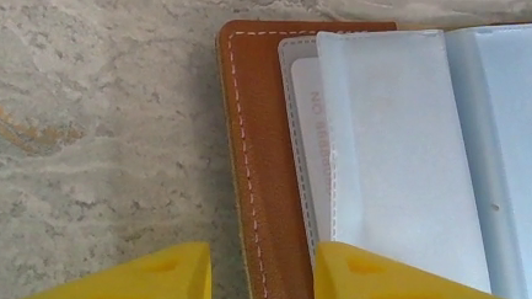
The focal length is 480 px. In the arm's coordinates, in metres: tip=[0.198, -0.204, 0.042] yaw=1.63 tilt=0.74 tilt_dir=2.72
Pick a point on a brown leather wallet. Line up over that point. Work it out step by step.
Brown leather wallet: at (262, 150)
Going straight down, the gripper lands at: (237, 258)
Error right in the image ≈ 0.004 m
Error up in the image ≈ 0.024 m
Image right, in the arm's axes = (cos(yaw), sin(yaw)) = (cos(1.63), sin(1.63)) = (-0.059, 0.998)
Image up, in the arm's axes = (-sin(yaw), cos(yaw)) = (-0.998, -0.059)
Move = error right * image right + error up * image up = 0.004 * (-0.059, 0.998) + 0.024 * (-0.998, -0.059) = (-0.024, 0.003) m
New position = tip + move = (0.198, -0.204) + (-0.024, 0.003) = (0.174, -0.201) m
Distance to move = sqrt((-0.024)^2 + 0.003^2) = 0.024 m
Lined up before moving (within 0.02 m)? 0.024 >= 0.02, so no
